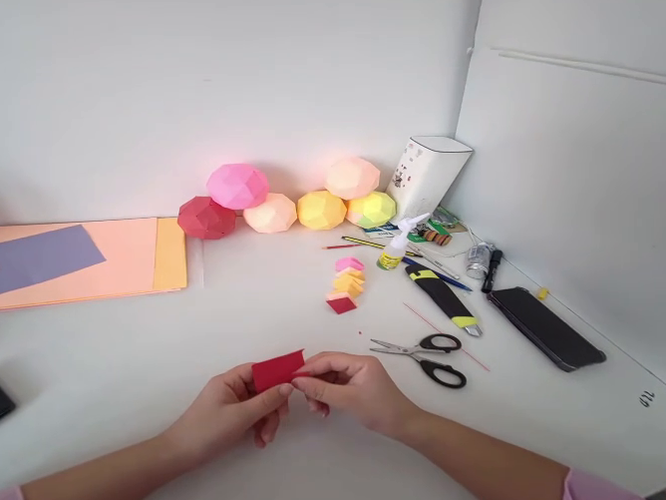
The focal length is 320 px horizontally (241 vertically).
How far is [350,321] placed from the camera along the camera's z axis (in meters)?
0.449

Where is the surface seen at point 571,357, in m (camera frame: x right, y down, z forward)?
(0.302, 0.182, 0.455)

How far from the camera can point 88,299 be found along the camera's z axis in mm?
392

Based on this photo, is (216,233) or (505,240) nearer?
(216,233)

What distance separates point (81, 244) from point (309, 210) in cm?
37.8

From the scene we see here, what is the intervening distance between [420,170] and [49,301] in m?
0.609

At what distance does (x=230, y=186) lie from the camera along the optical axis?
1.463 ft

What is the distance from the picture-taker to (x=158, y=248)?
0.491 metres

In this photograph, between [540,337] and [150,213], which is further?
[150,213]

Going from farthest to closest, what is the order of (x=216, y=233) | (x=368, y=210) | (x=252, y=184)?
(x=368, y=210), (x=216, y=233), (x=252, y=184)

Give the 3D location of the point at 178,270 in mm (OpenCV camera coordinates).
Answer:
(-234, 41, 460)

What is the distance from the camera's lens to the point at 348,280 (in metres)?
0.484

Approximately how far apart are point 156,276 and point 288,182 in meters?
0.297

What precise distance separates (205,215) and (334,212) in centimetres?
22.0

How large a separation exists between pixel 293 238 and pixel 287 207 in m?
0.075

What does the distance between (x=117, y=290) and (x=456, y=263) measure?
1.776 feet

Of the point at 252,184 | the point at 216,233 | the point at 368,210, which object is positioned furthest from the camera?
the point at 368,210

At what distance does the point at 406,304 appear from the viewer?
48.6 cm

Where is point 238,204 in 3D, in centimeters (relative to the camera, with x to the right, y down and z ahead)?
(-14.4, -9.2, 46.4)

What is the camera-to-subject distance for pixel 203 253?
1.644 ft

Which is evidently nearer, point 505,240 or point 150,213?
point 150,213

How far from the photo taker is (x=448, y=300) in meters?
0.501

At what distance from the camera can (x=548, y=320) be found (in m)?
0.504
